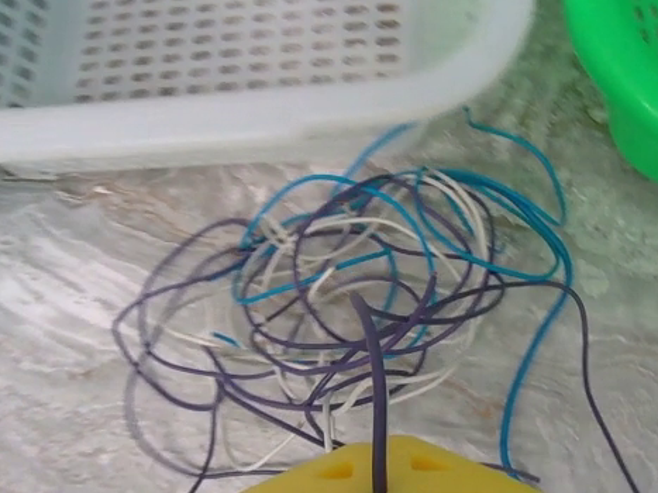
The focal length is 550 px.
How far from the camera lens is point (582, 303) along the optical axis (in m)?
0.216

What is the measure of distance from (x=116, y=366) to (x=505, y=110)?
0.694 ft

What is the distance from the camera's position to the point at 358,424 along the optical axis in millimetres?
223

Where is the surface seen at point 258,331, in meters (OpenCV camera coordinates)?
(-0.031, 0.038, 0.244)

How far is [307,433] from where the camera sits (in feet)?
0.744

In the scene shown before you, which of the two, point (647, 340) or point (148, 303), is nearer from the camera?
point (647, 340)

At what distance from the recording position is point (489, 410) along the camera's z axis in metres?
0.213

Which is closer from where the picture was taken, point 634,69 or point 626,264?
point 634,69

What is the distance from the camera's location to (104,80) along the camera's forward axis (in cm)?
29.5

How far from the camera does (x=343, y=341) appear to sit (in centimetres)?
23.4

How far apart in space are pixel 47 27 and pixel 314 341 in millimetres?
227

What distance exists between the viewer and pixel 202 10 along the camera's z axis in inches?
11.57

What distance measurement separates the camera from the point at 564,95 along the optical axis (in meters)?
0.243

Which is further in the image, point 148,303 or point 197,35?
point 197,35

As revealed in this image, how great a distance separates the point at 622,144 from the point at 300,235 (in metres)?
0.141

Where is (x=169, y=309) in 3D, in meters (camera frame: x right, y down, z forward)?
(-0.072, 0.029, 0.257)
